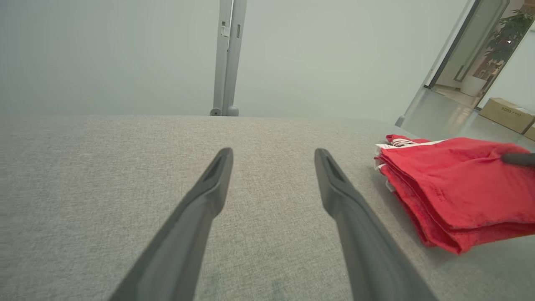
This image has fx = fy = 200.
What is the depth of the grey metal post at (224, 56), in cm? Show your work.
Actual size ≈ 7.3 cm
Endpoints: (216, 56), (239, 58)
Apparent size = √((239 - 216)² + (58 - 56)²) = 23 px
Distance = focal length × actual size / apparent size = 200 × 7.3 / 23 = 63.5 cm
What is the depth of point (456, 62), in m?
3.467
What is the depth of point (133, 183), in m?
0.203
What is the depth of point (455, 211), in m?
0.205
